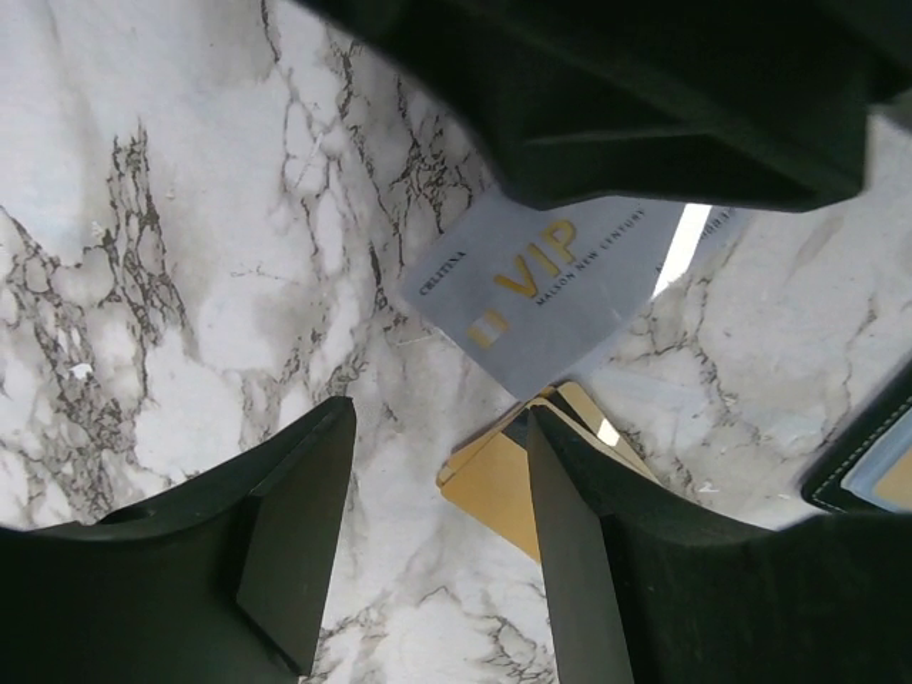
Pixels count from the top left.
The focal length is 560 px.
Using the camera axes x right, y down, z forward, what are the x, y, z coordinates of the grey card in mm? 20, -19, 165
